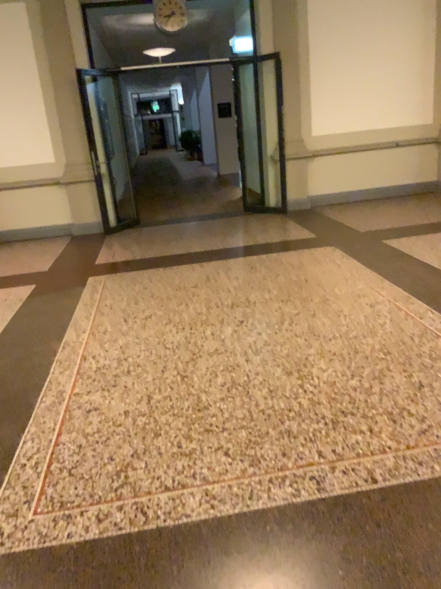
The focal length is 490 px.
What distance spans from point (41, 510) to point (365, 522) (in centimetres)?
128

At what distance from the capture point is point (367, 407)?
249cm

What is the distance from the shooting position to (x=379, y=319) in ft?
11.6

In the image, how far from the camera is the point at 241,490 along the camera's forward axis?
6.62ft

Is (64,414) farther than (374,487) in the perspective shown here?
Yes

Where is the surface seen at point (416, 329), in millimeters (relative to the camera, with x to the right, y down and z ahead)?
(1325, 276, 3322)

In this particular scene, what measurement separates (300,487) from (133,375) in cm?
140

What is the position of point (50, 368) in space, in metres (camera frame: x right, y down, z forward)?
(-1.13, 0.53, 3.28)

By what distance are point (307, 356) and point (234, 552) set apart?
1.53 meters

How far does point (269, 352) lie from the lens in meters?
3.19

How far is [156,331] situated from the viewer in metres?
3.68

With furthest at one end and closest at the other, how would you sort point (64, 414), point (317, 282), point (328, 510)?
point (317, 282), point (64, 414), point (328, 510)

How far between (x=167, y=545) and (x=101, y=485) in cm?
48

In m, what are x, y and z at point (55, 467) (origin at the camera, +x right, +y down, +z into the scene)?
(-0.76, 0.82, 2.27)

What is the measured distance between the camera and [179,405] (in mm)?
2680

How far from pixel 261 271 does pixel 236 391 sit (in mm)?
2205

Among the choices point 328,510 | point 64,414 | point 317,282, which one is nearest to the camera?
point 328,510

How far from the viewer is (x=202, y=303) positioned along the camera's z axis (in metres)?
4.13

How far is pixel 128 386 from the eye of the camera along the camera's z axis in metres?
2.93

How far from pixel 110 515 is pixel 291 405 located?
3.48 feet

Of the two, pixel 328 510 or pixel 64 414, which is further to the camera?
pixel 64 414

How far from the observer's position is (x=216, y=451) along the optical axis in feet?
7.46

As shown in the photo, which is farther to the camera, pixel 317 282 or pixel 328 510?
pixel 317 282
